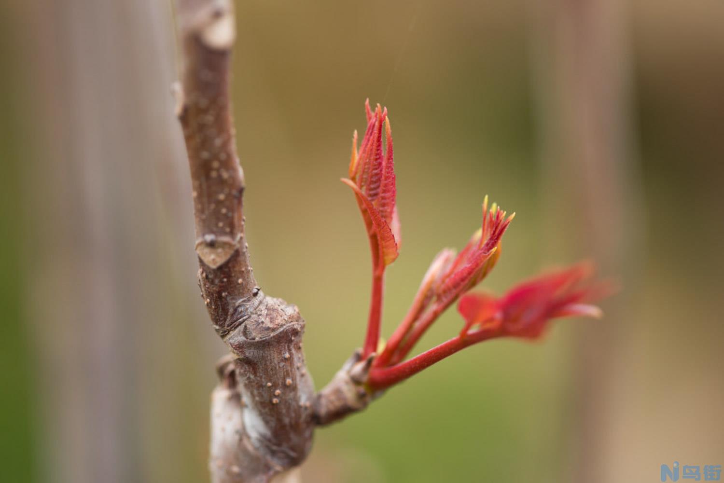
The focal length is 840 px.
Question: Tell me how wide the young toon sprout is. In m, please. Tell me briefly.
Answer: 0.042m or so.

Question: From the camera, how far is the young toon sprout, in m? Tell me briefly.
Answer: Its depth is about 0.142m.

